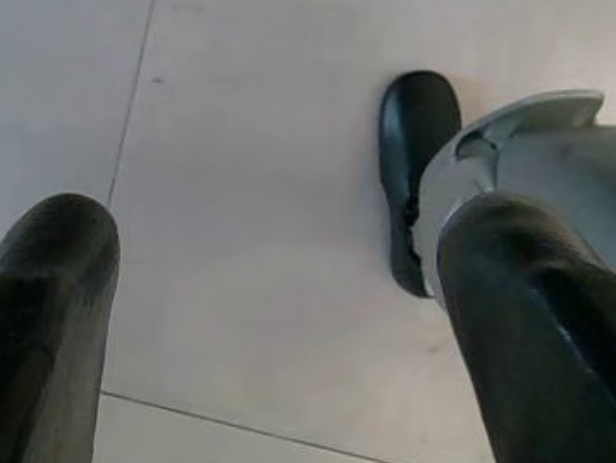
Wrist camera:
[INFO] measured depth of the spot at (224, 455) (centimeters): 66.7
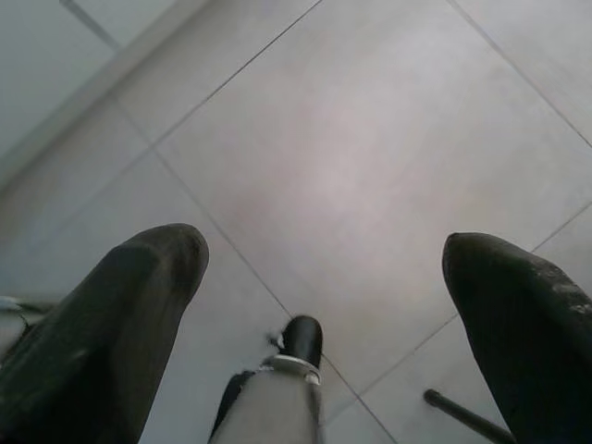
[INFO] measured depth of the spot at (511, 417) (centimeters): 7.4
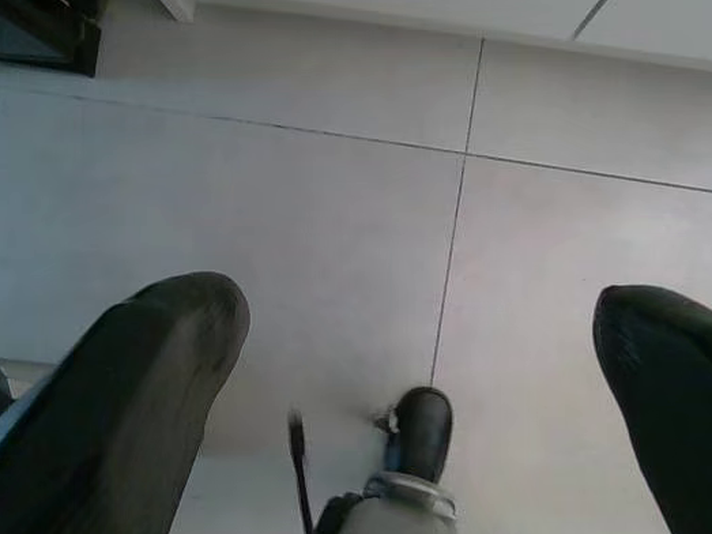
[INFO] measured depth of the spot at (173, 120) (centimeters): 67.8
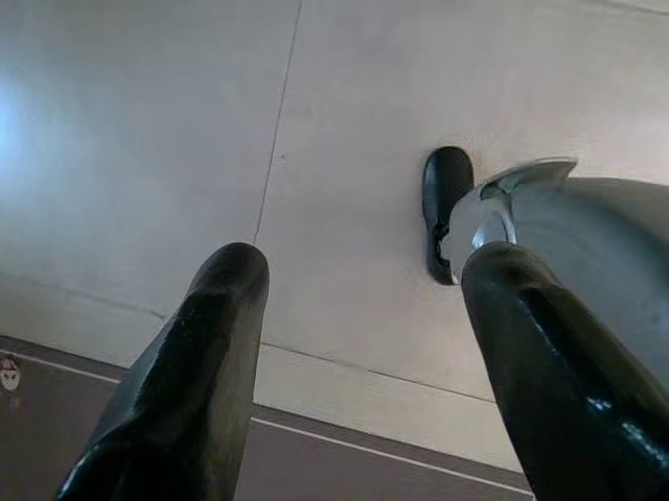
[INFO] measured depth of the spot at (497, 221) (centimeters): 24.7
